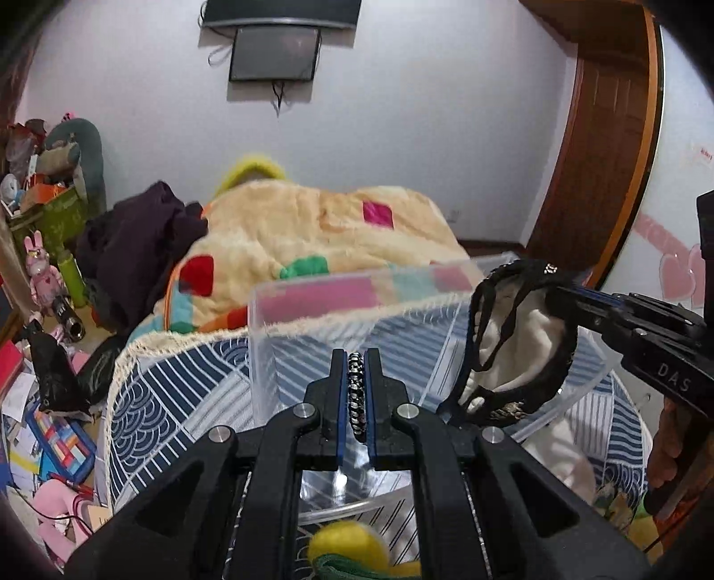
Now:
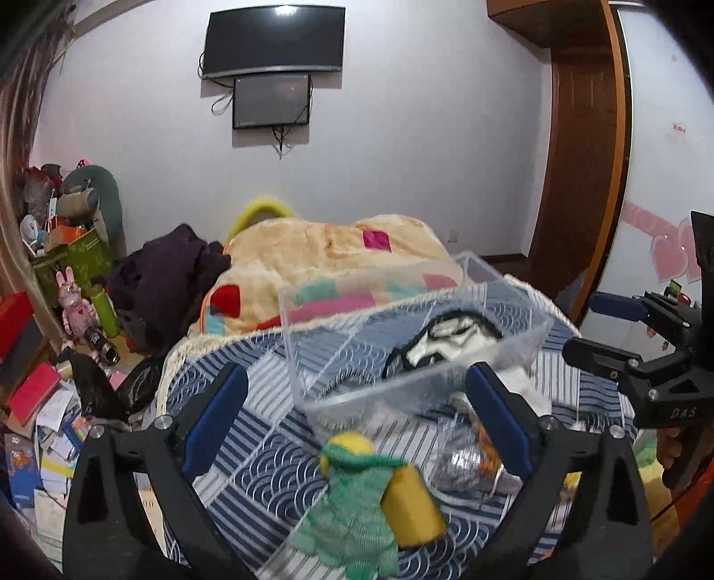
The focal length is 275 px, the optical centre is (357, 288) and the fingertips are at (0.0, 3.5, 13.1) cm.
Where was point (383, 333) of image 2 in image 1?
[394, 352]
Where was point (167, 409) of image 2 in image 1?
[111, 436]
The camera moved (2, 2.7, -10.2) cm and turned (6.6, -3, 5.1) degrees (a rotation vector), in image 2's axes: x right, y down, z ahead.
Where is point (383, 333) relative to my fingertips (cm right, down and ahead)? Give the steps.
Same point in image 1: (394, 352)
Lens distortion: small
Corrected for the turn = (394, 352) rotated by (-6.6, 3, -5.1) degrees = (418, 383)
Disparity in y = 383 - 333 = 50 px
Pixels from centre = 383 - 288 = 95 px
Depth = (focal length × move down - pixels from centre × move ahead) / disparity = (275 × 2.7 - 95 × (-10.2)) / 50 = (742.5 - (-969)) / 50 = 1711.5 / 50 = 34.2 cm
Right of the camera = (x - centre x) × depth / focal length = (383 - 357) × 34.2 / 275 = 3.2 cm
Down from the camera = (y - centre y) × depth / focal length = (333 - 288) × 34.2 / 275 = 5.6 cm
Offset = (right, down, depth) - fingertips = (3.2, 5.6, 34.2) - (0.0, 3.5, 13.1) = (3.2, 2.1, 21.1) cm
Between the fingers? no
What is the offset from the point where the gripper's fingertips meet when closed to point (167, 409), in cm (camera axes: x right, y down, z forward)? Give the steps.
Same point in image 1: (111, 436)
Lens distortion: too large to triangulate
Estimated depth ≈ 24.0 cm
Right of the camera ≈ -22.2 cm
Down from the camera ≈ 14.1 cm
Offset = (right, down, depth) - fingertips = (-22.2, 14.1, 24.0) - (0.0, 3.5, 13.1) = (-22.2, 10.6, 10.9) cm
Between the fingers? no
